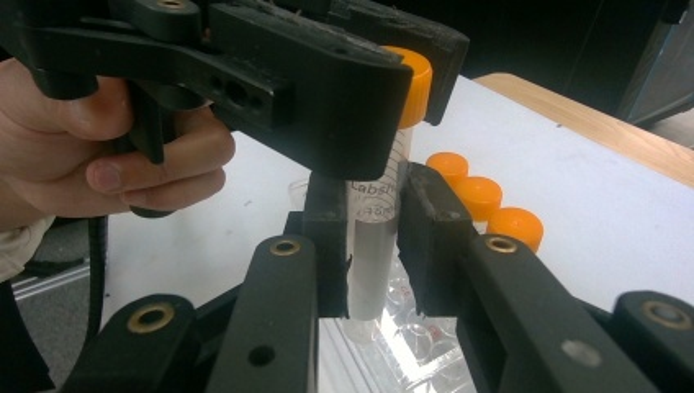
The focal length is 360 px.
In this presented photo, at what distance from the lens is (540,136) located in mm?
403

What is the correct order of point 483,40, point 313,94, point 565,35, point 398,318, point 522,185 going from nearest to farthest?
point 313,94 < point 398,318 < point 522,185 < point 565,35 < point 483,40

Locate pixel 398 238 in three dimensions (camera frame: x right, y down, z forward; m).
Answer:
(0.014, 0.012, 0.098)

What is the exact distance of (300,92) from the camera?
0.07 metres

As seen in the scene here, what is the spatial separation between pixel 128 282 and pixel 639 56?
1.54 m

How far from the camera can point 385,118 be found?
0.06 meters

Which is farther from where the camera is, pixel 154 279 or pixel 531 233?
pixel 154 279

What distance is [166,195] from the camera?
0.537 ft

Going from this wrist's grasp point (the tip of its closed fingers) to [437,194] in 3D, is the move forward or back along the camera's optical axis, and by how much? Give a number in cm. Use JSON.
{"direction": "back", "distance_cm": 2.8}

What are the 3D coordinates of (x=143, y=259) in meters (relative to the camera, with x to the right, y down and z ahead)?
(-0.175, 0.054, 0.304)

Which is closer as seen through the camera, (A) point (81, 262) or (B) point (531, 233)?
(B) point (531, 233)

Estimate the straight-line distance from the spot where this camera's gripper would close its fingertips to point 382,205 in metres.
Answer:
0.03

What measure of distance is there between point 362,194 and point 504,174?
31.4 centimetres

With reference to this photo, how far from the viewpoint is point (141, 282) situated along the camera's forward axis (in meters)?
0.29

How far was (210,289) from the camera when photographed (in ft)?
0.91

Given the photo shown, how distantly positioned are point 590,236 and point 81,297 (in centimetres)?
135.8

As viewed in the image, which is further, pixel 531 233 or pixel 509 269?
pixel 531 233

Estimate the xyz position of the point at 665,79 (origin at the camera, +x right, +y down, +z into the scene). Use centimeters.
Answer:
(122.7, -45.0, 136.2)

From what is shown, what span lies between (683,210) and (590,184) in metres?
0.07

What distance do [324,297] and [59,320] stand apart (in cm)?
134.7

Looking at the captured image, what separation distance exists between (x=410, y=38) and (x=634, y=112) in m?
1.74

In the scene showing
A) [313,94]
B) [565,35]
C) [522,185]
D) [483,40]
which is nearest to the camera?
[313,94]

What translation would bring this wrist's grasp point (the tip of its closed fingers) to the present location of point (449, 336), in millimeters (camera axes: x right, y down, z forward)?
(38, 57, 49)

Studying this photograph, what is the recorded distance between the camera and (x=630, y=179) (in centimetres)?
33.6

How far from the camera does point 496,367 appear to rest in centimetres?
6.6

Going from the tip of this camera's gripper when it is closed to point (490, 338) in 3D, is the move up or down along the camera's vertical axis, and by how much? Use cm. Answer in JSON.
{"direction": "down", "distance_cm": 2.1}

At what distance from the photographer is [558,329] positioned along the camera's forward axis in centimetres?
5.1
